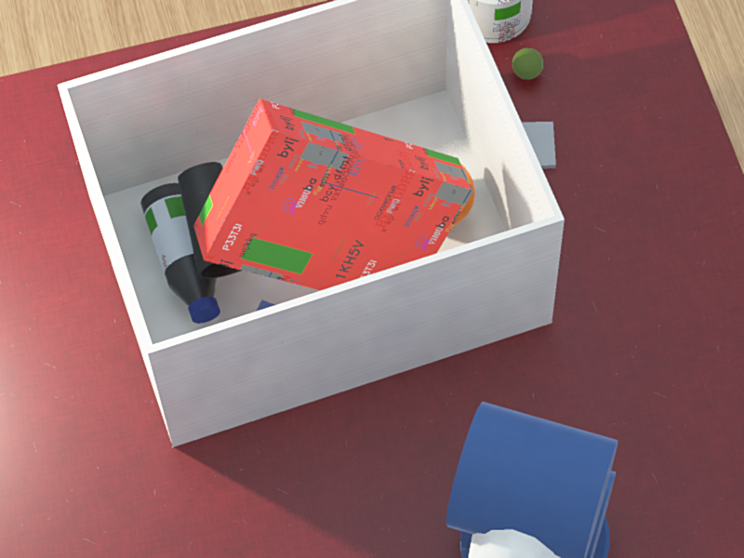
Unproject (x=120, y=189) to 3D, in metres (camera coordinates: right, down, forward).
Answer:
(-0.262, -0.094, 2.256)

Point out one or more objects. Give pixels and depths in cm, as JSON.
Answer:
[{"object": "bottle", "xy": [179, 252], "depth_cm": 216.7}]

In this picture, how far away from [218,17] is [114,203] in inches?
34.71

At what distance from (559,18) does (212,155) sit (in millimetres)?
410

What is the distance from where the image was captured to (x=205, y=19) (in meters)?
3.080

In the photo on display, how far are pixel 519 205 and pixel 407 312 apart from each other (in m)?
0.172

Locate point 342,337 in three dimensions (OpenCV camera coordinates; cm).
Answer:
(-2.8, 5.5, 204.4)

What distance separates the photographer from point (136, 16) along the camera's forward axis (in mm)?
3086

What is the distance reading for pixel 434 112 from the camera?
2293mm

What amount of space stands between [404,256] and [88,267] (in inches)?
13.34

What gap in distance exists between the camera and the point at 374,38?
7.121ft

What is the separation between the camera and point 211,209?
2.076 m

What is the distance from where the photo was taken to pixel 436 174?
6.825 feet

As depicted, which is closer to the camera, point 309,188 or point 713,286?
point 309,188

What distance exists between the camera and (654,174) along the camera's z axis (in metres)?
2.257

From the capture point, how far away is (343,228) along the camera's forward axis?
208.1 centimetres

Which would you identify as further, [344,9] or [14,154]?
[14,154]

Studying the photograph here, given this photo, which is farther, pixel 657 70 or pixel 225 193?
pixel 657 70
